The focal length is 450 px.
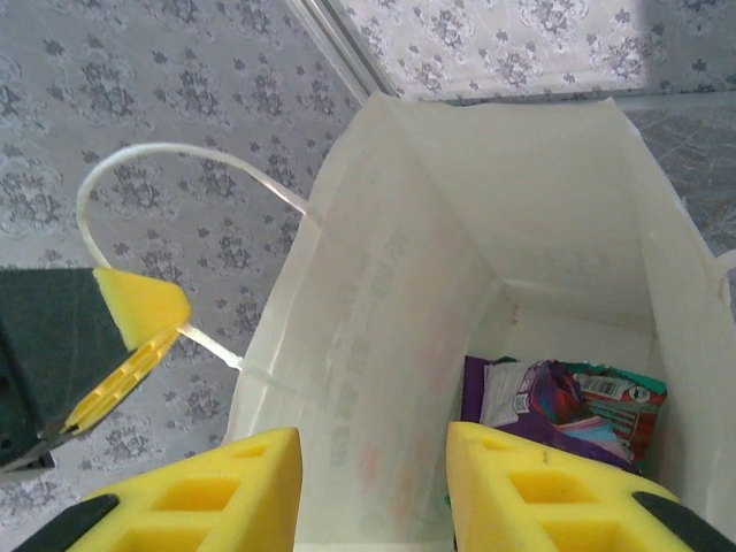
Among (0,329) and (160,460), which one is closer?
(0,329)

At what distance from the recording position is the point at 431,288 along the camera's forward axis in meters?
0.297

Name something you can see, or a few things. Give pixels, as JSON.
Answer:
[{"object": "teal packet", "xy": [621, 405]}, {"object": "purple packet", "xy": [518, 397]}]

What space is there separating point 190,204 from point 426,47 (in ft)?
1.083

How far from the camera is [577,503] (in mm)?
67

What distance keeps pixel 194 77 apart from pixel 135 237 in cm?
17.3

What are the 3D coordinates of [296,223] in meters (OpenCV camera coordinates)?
(-0.096, -0.069, 0.586)

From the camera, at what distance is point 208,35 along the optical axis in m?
0.456

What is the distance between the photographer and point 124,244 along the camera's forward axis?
17.03 inches

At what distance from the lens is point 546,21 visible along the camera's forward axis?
0.435 metres

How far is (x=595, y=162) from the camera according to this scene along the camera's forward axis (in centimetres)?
17.9

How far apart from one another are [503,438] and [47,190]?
0.432 meters

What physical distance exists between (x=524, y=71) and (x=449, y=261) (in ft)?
1.052

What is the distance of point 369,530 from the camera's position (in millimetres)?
250

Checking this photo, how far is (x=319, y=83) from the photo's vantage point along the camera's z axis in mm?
573

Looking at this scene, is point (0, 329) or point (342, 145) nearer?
point (0, 329)

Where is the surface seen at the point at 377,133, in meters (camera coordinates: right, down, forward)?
(0.004, -0.069, 0.219)

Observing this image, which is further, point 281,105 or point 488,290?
point 281,105
